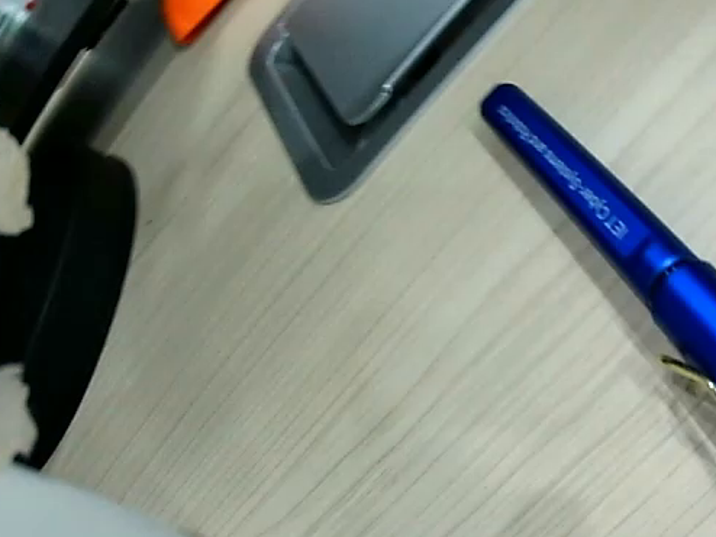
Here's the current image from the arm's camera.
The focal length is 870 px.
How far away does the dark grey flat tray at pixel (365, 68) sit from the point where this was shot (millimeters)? 254 mm
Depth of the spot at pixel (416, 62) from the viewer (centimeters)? 23.6 cm
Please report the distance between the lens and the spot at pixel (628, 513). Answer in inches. 5.2 in
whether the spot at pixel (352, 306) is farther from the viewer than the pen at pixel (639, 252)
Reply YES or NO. YES
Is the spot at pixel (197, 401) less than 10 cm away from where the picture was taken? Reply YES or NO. NO
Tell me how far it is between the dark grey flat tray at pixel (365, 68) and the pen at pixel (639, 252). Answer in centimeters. 13.2 cm
